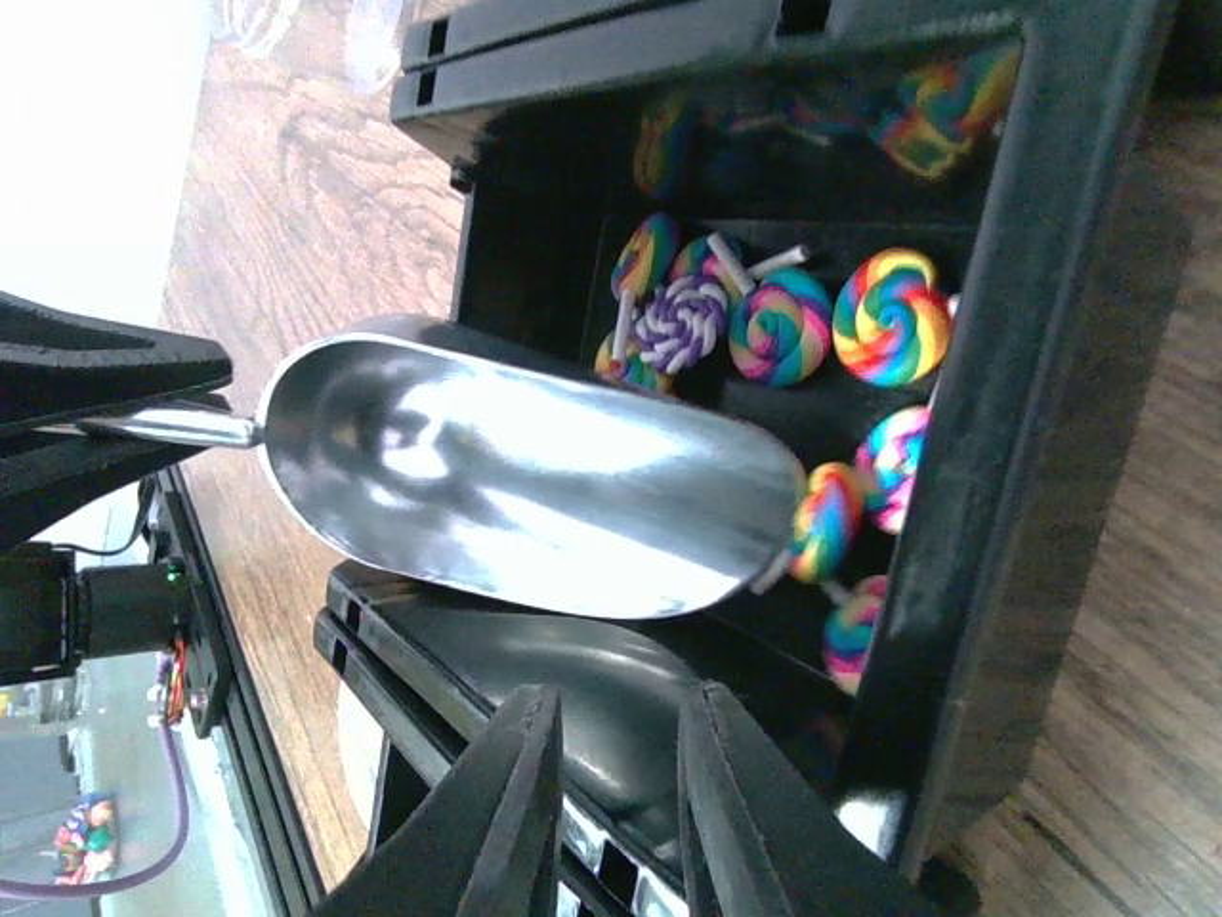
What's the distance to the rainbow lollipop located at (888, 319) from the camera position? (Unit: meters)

Roughly 0.147 m.

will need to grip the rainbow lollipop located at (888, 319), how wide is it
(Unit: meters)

Roughly 0.023 m.

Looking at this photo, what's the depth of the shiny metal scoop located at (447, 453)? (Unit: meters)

Roughly 0.166 m.

